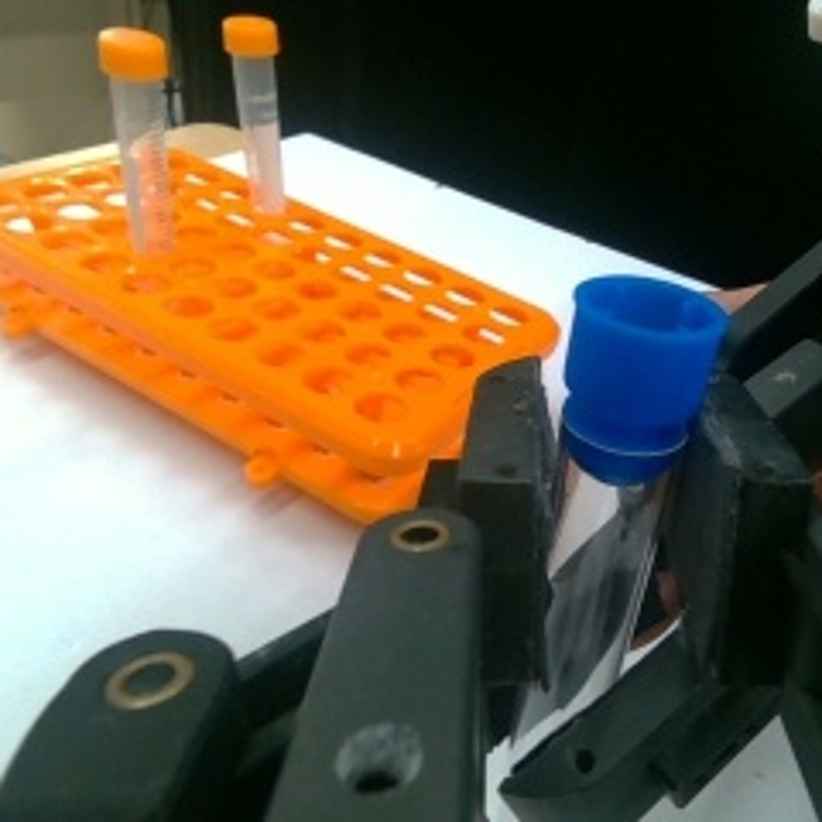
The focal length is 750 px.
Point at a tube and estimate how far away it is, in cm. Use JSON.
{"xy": [255, 97], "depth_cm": 31.7}
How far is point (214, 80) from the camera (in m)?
1.321
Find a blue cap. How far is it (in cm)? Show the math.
Location: (628, 392)
Endpoints: (616, 480), (656, 282)
Span in pixels = √((656 − 616)² + (480 − 282)²) = 202 px
True span ≈ 2.4 cm
Depth = focal length × true span / span in pixels = 750 × 2.4 / 202 = 8.9 cm
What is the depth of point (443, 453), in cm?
25.4
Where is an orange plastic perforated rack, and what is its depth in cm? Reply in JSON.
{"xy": [313, 340], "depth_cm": 28.6}
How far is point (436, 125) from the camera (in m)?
1.234
